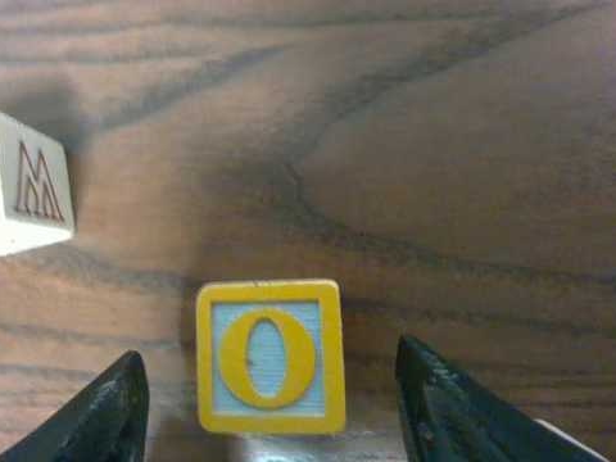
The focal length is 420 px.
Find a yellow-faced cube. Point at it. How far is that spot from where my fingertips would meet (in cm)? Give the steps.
Where the fingertips would meet: at (257, 381), depth: about 9.5 cm
Yellow-faced cube: at (270, 329), depth: about 8.3 cm
Ahead = object depth - fingertip depth = 8.3 - 9.5 = -1.2 cm
Right of the fingertips: about 0.2 cm
Down from the fingertips: about -1.5 cm
Total distance = sqrt(ahead^2 + right^2 + down^2) = sqrt((-1.2)^2 + 0.2^2 + (-1.5)^2) = 1.9 cm
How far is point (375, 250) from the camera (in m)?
0.11
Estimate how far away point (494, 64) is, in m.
0.11
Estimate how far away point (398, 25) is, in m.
0.12
